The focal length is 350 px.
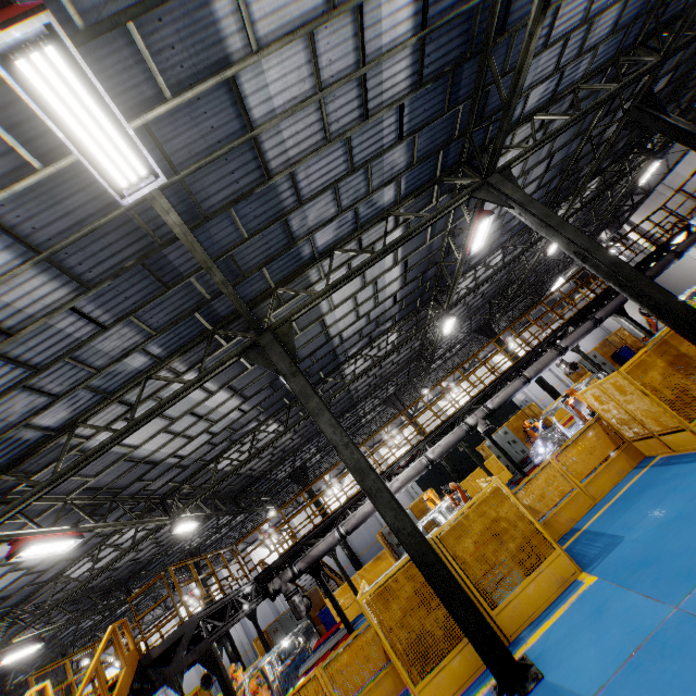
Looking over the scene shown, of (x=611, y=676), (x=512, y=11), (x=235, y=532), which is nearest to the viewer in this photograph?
(x=611, y=676)

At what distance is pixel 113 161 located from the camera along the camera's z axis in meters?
3.72

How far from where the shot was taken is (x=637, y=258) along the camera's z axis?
947 inches

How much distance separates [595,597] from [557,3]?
12369 mm

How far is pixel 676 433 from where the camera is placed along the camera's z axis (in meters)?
8.10

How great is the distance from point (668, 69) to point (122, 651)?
27.5 metres

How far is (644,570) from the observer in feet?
18.9

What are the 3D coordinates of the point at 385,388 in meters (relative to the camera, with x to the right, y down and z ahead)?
(2.74, 2.98, 25.41)

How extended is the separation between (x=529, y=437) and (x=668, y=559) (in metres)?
12.3

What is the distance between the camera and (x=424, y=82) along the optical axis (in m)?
7.36

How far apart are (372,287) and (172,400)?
7.61 metres

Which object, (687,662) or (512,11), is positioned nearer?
(687,662)

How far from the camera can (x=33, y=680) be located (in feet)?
27.9

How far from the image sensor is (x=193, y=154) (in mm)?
5602

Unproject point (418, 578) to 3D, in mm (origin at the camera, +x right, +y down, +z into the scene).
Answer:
(1464, 4802, 7266)

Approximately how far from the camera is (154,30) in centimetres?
428

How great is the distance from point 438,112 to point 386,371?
15.8m

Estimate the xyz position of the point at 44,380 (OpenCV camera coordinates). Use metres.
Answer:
(-6.11, 0.64, 6.99)

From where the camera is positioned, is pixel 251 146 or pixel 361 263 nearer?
pixel 251 146

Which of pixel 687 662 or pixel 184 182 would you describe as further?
pixel 184 182

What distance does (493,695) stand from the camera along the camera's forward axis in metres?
5.80

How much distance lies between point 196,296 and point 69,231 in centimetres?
274

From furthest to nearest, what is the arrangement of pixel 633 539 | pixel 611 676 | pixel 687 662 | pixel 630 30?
pixel 630 30
pixel 633 539
pixel 611 676
pixel 687 662
